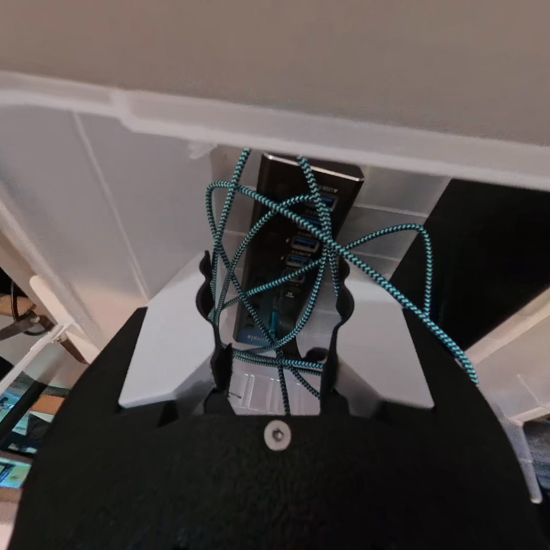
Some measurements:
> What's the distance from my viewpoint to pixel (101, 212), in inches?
Around 6.7in.
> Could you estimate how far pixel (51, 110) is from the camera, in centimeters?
12.9cm or so.
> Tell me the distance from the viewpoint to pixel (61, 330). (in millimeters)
Pixel (61, 330) sits about 263mm away.
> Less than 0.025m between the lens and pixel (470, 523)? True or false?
false
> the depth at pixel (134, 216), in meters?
I'd say 0.170m.
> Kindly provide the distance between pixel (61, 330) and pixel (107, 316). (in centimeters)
5.6cm or so.
